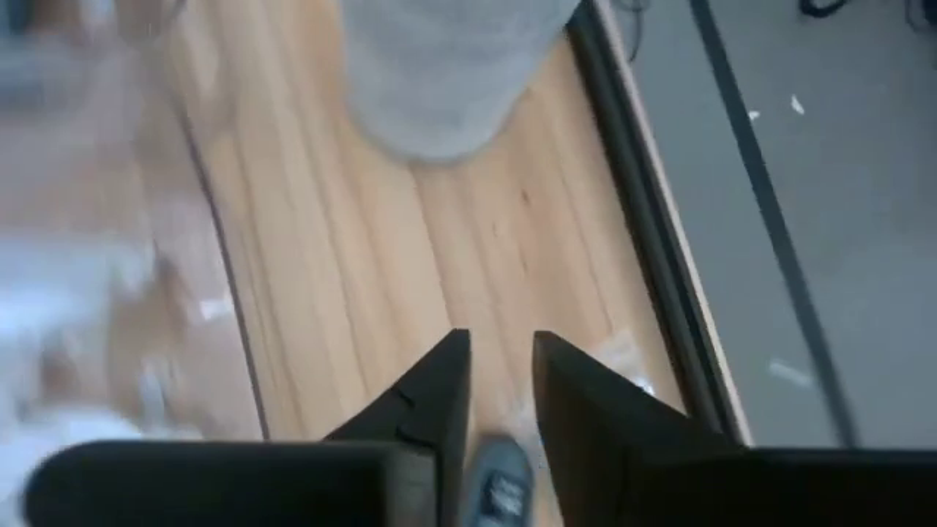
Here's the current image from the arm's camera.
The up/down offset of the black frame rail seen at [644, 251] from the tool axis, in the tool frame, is 4.1cm down.
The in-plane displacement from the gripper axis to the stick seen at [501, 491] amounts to 0.8cm right and 13.7cm down.
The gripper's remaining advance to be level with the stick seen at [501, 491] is 9.0cm.
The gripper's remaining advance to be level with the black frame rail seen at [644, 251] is 19.2cm.
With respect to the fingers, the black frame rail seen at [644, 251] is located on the right.
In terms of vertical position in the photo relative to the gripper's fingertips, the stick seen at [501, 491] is further down.
